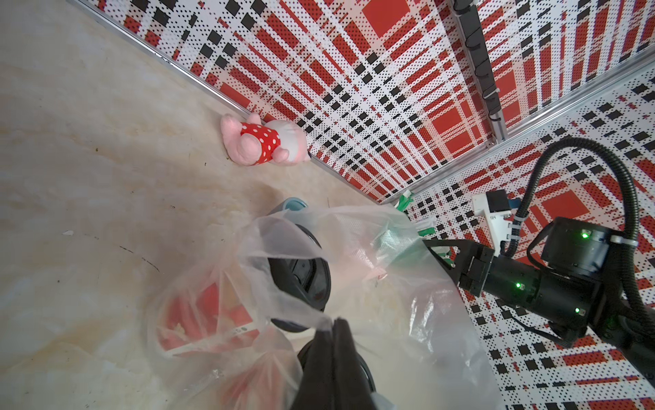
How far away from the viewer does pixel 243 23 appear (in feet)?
1.42

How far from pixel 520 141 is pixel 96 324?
3.309 feet

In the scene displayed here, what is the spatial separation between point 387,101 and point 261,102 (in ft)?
1.06

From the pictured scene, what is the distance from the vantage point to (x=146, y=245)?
0.27 meters

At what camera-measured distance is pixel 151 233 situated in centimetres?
27.8

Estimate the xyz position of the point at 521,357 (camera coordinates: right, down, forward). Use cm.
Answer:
(48.5, 36.8, 58.3)

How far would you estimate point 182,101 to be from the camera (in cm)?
40.0

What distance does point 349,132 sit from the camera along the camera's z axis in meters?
0.68

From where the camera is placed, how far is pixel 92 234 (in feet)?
0.78

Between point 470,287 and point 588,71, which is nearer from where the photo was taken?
point 470,287

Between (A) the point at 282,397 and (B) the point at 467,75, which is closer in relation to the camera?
(A) the point at 282,397

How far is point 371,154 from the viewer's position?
768 mm

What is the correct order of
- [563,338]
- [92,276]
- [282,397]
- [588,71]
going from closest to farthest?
[282,397], [92,276], [563,338], [588,71]

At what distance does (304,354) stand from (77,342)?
0.22 metres

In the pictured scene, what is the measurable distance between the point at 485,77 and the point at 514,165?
33.4 cm

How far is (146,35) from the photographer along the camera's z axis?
42.2 centimetres

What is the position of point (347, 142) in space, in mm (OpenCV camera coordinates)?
(53, -174, 718)
